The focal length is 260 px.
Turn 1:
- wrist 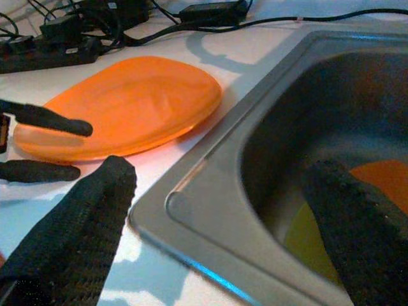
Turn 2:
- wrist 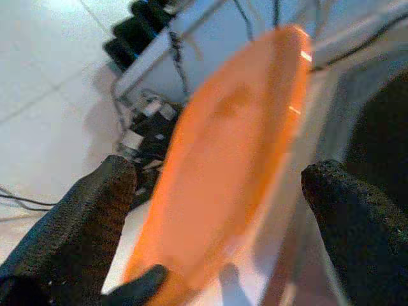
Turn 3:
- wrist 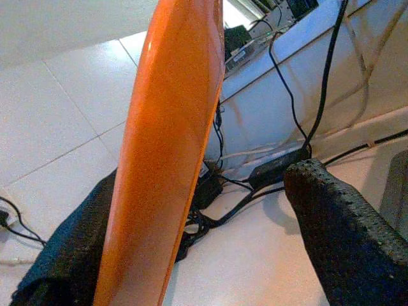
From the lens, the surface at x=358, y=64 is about 38.9 cm away.
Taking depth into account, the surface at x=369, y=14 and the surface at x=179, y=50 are 40.9 cm apart.
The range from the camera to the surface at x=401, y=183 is 31.6 cm.
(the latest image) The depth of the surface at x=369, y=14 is 35.5 cm.
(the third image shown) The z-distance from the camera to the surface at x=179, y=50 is 6.4 cm.
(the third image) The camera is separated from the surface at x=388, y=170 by 35.2 cm.
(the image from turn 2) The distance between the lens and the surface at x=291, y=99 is 10.7 cm.
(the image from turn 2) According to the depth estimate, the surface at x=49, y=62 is 76.0 cm from the camera.
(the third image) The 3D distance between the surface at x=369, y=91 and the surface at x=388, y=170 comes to 13.8 cm.
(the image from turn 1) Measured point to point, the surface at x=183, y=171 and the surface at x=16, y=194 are 16.3 cm apart.
